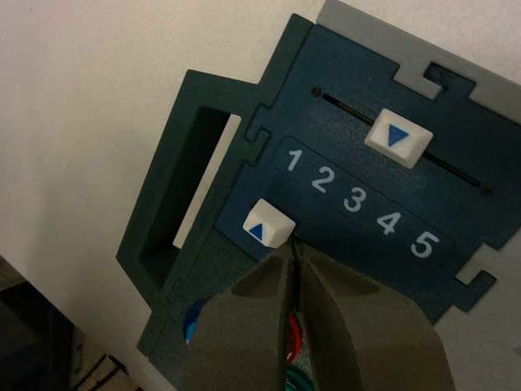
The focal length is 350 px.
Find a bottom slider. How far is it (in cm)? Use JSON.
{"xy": [267, 225], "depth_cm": 13.9}
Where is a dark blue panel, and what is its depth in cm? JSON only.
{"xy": [453, 137], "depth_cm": 11.7}
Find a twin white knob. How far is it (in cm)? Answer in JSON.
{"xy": [397, 136], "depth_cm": 11.0}
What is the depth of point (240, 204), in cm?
15.8
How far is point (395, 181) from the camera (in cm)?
12.7
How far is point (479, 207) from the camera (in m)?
0.12
